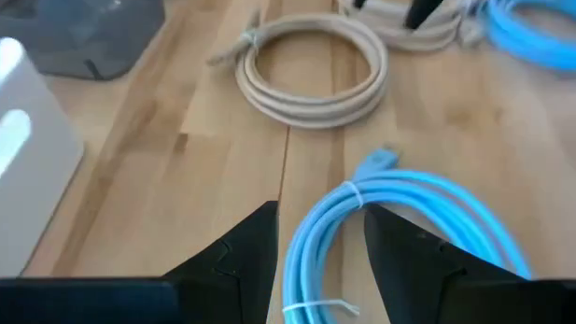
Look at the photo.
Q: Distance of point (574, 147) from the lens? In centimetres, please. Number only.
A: 24.0
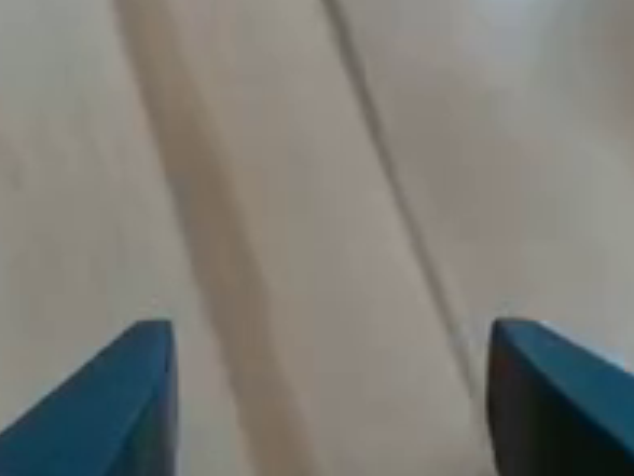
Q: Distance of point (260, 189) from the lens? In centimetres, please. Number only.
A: 19.6
